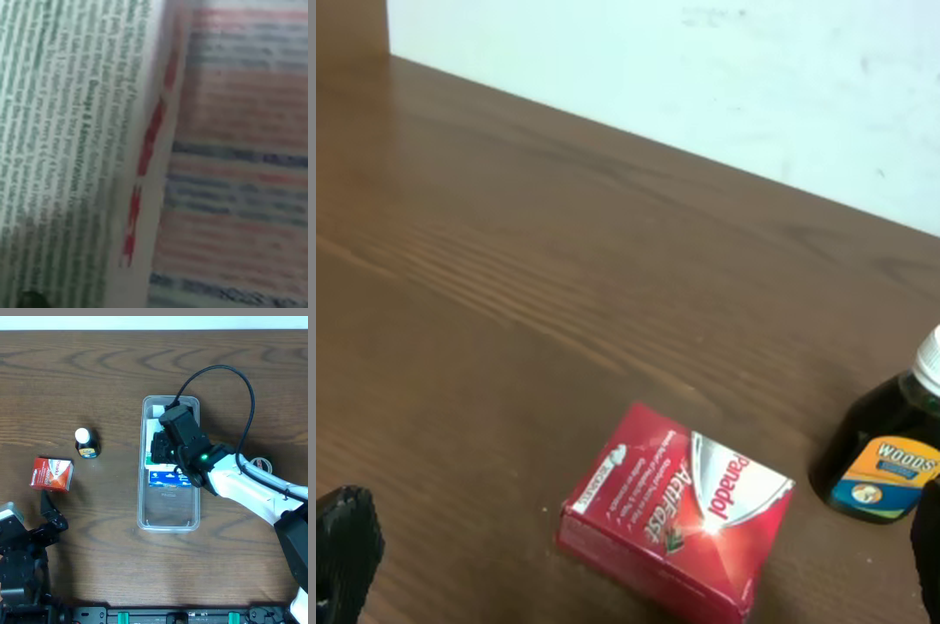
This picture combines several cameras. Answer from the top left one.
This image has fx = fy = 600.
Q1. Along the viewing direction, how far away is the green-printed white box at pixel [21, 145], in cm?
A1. Around 10.5 centimetres.

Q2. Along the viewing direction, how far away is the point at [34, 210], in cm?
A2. Around 10.4 centimetres.

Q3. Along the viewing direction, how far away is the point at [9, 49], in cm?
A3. Around 10.7 centimetres.

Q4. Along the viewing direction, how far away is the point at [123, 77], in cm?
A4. Around 10.7 centimetres.

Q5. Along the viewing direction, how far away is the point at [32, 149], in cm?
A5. Around 10.5 centimetres.

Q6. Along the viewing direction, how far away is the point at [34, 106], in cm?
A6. Around 10.6 centimetres.

